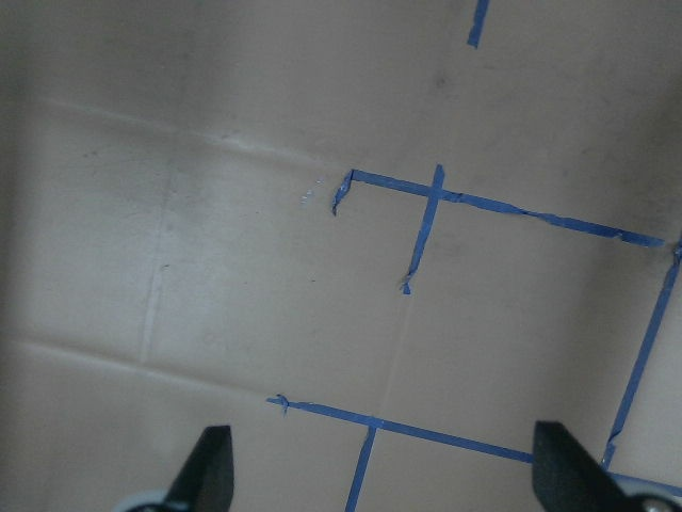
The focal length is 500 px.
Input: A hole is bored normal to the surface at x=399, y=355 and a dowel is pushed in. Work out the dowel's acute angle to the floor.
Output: 90 degrees
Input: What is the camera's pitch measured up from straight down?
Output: 10 degrees
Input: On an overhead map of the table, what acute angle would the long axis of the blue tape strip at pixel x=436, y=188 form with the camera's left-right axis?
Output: 75 degrees
